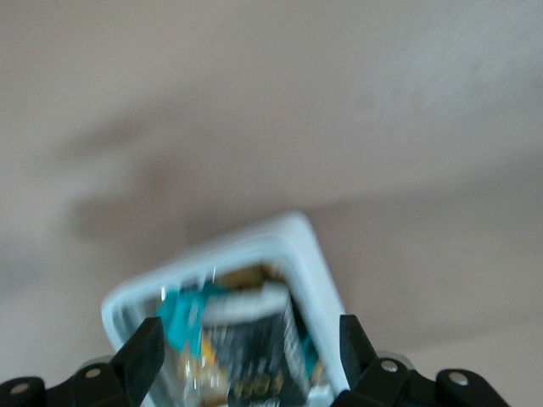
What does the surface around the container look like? A plain, pale beige-grey surface
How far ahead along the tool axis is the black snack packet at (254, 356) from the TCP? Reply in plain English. 6.5 centimetres ahead.
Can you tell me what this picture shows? A blurry close view of a pale bin holding several packets, including a dark one and a teal one, with black gripper fingers at the bottom edge.
